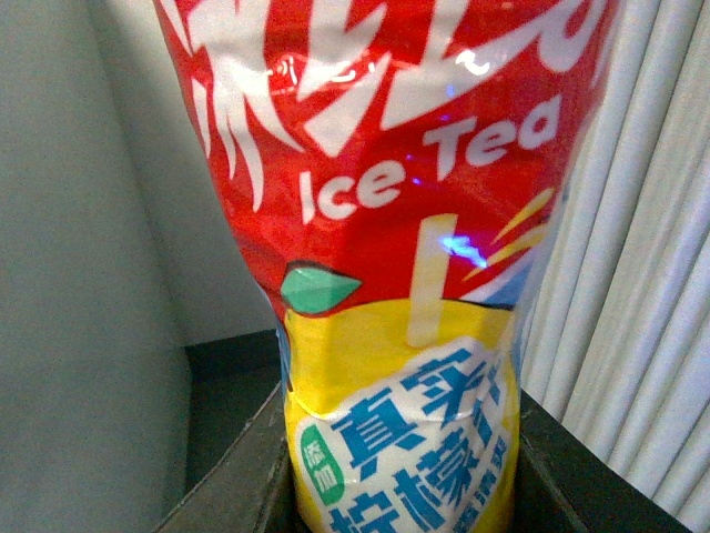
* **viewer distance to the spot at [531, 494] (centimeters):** 7
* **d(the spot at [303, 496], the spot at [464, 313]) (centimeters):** 4
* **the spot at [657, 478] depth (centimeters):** 39
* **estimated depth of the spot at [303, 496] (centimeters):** 7
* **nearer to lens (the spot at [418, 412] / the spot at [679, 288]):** spot at [418, 412]
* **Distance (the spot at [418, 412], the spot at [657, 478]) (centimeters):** 45
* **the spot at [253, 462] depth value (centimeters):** 7
